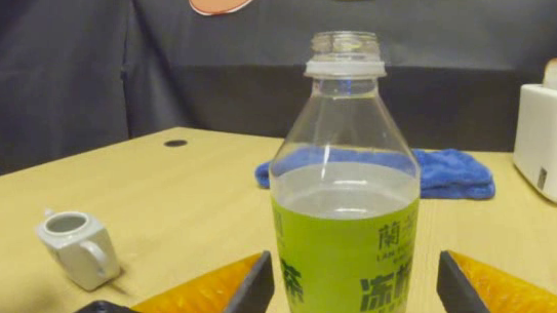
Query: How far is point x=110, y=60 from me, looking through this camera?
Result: 102.5 cm
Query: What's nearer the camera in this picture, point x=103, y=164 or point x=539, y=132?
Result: Point x=539, y=132
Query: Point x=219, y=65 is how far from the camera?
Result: 84.1 cm
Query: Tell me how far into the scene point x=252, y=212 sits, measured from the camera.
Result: 39.5 cm
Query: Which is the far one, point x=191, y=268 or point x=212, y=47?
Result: Point x=212, y=47
